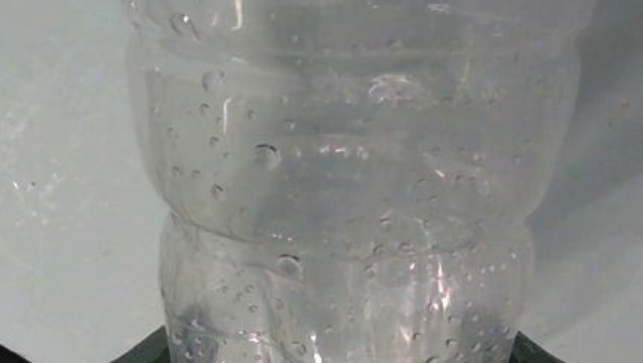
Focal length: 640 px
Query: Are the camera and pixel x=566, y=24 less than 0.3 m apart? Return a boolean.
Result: True
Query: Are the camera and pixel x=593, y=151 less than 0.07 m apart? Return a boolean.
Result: False
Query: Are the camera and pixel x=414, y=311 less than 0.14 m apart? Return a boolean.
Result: True
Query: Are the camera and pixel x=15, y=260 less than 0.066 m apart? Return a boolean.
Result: False
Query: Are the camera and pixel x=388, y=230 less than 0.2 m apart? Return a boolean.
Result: True
